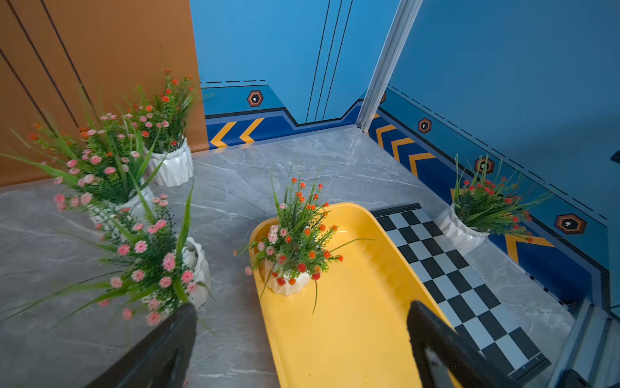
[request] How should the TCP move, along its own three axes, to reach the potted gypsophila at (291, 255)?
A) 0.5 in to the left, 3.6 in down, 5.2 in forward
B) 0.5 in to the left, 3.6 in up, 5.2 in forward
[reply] A
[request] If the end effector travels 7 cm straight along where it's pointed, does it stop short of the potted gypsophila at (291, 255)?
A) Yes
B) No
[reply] A
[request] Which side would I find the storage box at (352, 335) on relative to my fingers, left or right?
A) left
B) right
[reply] B
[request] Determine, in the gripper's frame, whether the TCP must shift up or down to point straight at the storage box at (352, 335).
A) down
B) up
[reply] A
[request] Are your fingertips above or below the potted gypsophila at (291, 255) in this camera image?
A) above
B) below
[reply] B
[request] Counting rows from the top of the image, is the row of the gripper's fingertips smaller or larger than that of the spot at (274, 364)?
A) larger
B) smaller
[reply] B
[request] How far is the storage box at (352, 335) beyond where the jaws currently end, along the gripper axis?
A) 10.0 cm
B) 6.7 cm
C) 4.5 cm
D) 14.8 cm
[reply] D
